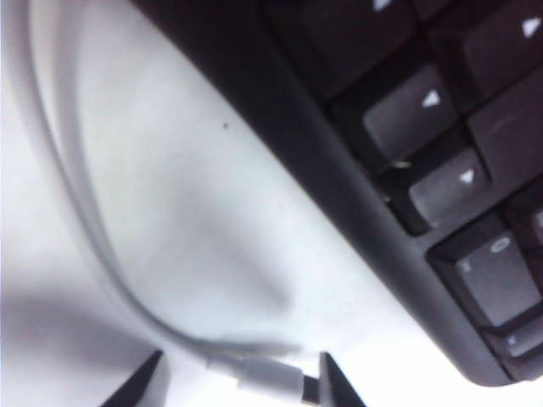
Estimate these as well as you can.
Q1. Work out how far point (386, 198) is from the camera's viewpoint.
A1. 3 inches

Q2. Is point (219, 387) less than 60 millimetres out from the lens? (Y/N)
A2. N

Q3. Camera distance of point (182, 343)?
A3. 4 inches

